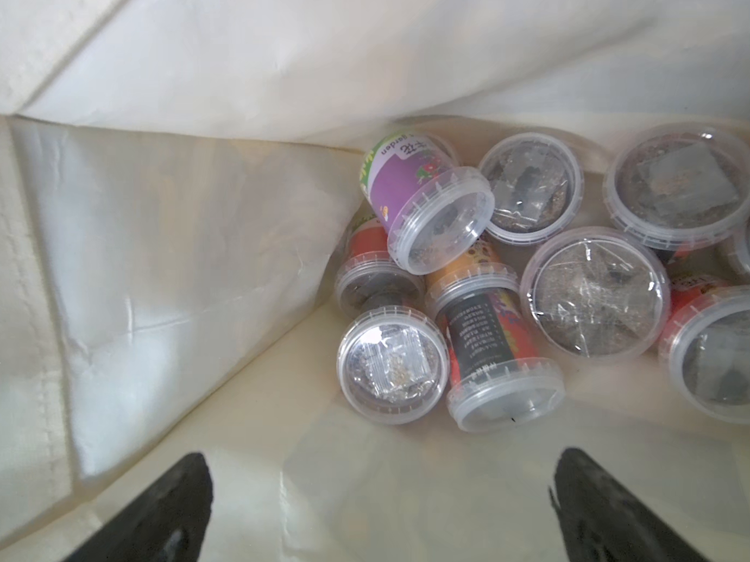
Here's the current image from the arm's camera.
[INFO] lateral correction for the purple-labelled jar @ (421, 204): right
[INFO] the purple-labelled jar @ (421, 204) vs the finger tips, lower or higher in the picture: higher
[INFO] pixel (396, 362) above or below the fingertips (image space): above
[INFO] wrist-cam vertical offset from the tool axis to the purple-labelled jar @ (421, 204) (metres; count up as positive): 0.027
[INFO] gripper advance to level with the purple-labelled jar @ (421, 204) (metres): 0.125
